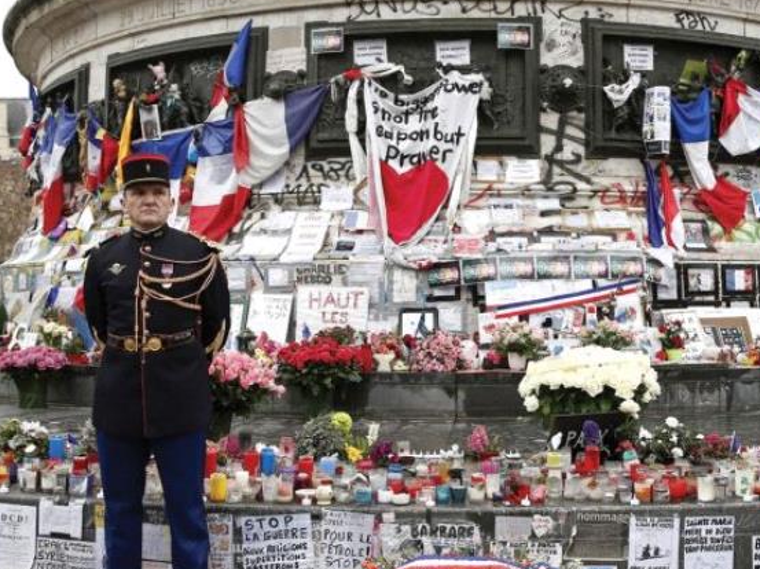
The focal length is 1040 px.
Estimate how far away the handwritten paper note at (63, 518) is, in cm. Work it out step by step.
Opposite edges: (37, 518), (83, 518)
True size ≈ 26.5 cm
Apparent size = 83 - 37 = 46 px
Depth = focal length × true size / apparent size = 1040 × 26.5 / 46 = 599.1 cm
